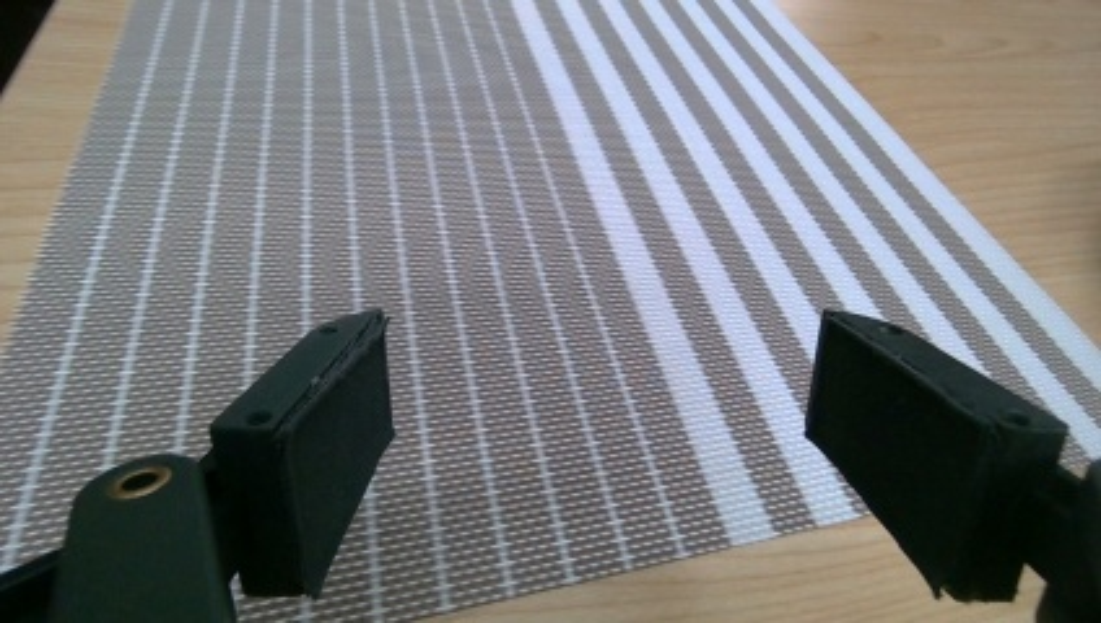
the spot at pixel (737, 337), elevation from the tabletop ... 0 millimeters.
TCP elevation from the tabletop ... 31 millimeters.
